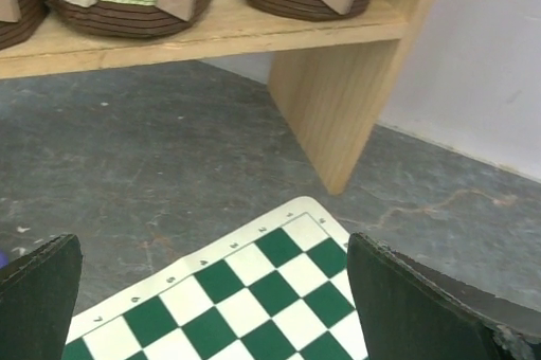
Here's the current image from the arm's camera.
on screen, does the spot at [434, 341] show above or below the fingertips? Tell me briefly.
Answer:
The spot at [434, 341] appears below the fingertips in the photo.
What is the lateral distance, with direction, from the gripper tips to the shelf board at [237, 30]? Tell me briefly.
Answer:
1.5 cm to the right, roughly.
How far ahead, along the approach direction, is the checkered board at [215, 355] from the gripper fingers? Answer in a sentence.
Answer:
The checkered board at [215, 355] is 5.6 cm ahead.
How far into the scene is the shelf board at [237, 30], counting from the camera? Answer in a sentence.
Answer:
I'd estimate 32.3 cm.
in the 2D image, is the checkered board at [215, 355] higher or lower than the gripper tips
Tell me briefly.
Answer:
In the 2D image, the checkered board at [215, 355] appears lower than the gripper tips.
